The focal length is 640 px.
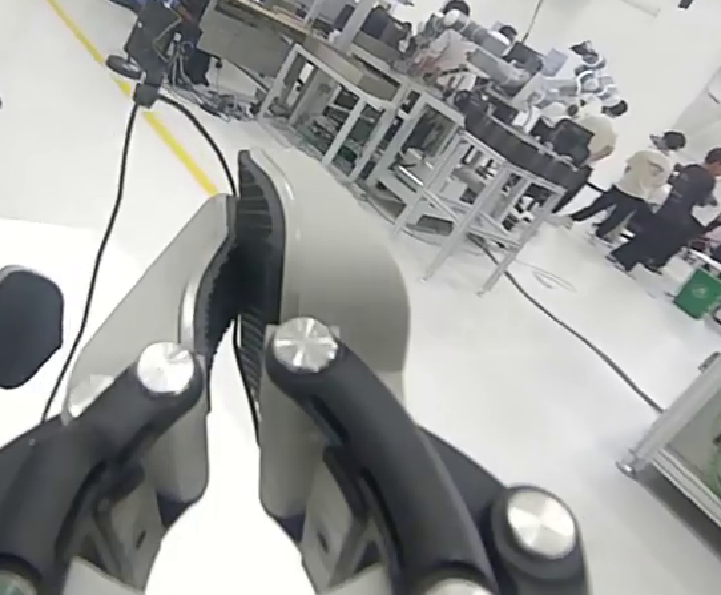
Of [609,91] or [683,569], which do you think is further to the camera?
[609,91]

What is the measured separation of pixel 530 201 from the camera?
4366 mm

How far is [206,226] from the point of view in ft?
0.356

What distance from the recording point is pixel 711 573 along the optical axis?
114.93 inches

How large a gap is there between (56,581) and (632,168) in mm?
6344

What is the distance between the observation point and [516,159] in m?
3.735

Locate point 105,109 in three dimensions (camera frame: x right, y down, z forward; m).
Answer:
(-1.399, -1.060, 3.327)

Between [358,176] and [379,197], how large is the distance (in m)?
0.241

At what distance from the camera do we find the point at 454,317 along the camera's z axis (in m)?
3.677

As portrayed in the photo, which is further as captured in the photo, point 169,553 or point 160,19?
point 160,19

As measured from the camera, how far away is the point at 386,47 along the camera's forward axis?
4.795m

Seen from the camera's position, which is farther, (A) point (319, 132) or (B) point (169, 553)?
(A) point (319, 132)

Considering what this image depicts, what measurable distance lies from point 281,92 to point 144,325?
5.135 meters

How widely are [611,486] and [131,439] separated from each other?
10.652 feet

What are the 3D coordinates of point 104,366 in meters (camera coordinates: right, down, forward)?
(-0.032, 0.009, 0.080)

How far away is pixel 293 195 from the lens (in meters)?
0.105

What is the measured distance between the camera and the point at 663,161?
18.832ft

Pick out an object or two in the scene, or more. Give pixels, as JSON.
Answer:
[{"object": "zip tie", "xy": [107, 236]}]
